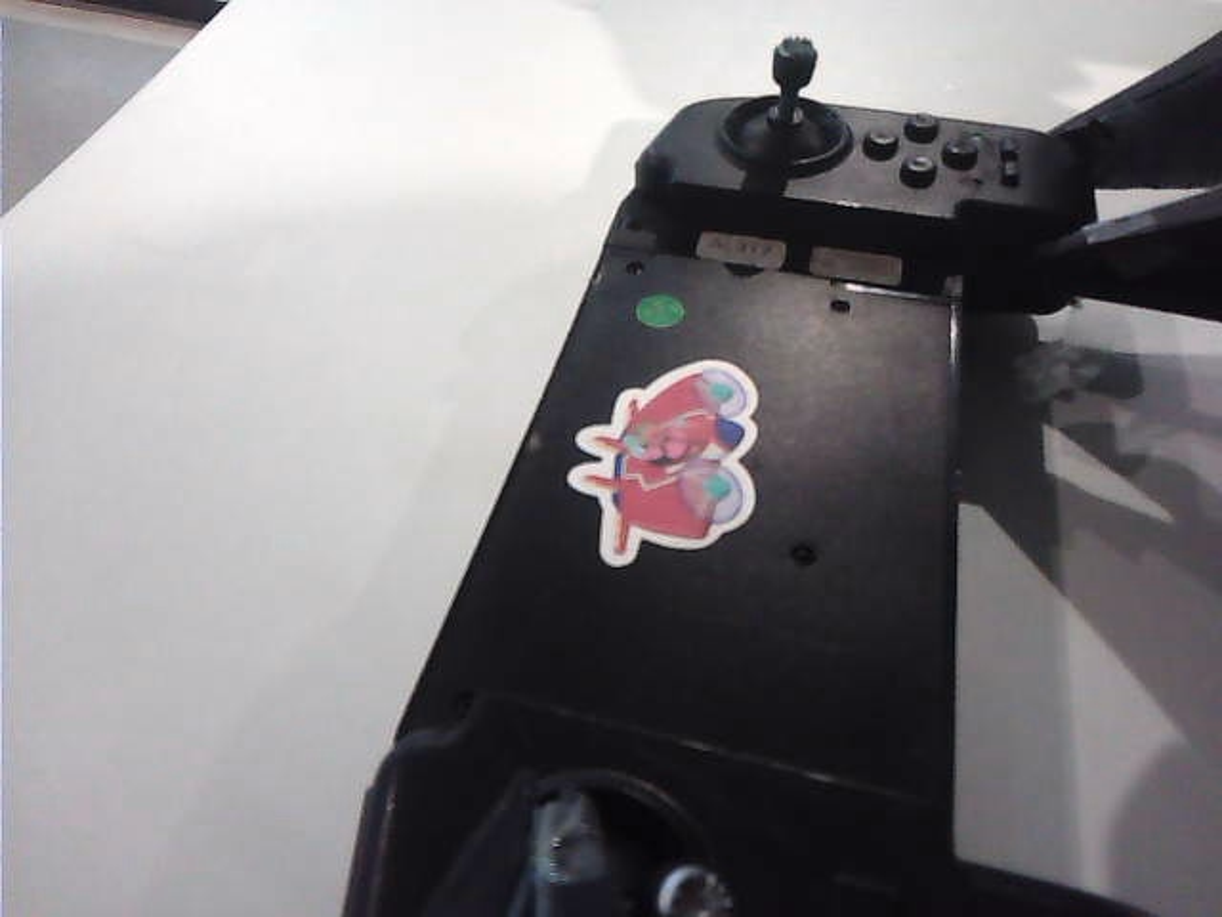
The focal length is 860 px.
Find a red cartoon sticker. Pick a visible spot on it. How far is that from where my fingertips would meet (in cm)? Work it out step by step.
Where the fingertips would meet: at (542, 808), depth ≈ 9.5 cm
Red cartoon sticker: at (669, 478), depth ≈ 16.0 cm
Ahead = object depth - fingertip depth = 16.0 - 9.5 = 6.5 cm
Right of the fingertips ≈ 1.7 cm
Down from the fingertips ≈ -3.5 cm
Distance = sqrt(ahead^2 + right^2 + down^2) = sqrt(6.5^2 + 1.7^2 + (-3.5)^2) = 7.6 cm
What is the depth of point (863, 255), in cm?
20.0
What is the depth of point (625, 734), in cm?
12.5
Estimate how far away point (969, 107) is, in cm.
30.4
